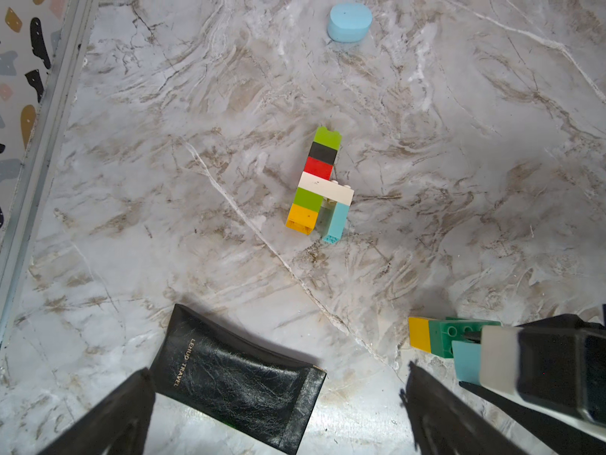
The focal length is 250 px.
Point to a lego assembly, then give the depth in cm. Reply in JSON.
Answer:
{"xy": [317, 182], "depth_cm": 30.6}

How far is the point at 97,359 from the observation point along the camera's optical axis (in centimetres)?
25.6

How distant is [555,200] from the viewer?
15.41 inches

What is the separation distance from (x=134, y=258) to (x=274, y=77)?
0.293m

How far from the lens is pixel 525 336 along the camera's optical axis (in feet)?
0.397

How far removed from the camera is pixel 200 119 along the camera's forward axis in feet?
1.099

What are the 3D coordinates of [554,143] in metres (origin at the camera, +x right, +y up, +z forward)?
(0.363, 0.114, 0.413)

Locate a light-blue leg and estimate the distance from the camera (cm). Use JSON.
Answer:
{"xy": [335, 219], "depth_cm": 30.1}

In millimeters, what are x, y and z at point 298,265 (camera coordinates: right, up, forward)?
(-7, -44, 314)

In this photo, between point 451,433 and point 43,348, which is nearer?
point 451,433

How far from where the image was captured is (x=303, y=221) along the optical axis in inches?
11.57

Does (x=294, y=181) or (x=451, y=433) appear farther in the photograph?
(x=294, y=181)

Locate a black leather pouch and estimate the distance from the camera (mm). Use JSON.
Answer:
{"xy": [234, 382], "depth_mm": 257}

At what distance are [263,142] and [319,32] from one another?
0.190m

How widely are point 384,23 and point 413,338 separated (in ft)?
1.403

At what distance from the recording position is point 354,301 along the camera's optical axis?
1.036ft

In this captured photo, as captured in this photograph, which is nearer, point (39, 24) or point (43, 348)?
point (43, 348)

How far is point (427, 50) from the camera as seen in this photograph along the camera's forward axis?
41.6 cm

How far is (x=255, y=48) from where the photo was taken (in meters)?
0.371

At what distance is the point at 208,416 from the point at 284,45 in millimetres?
462
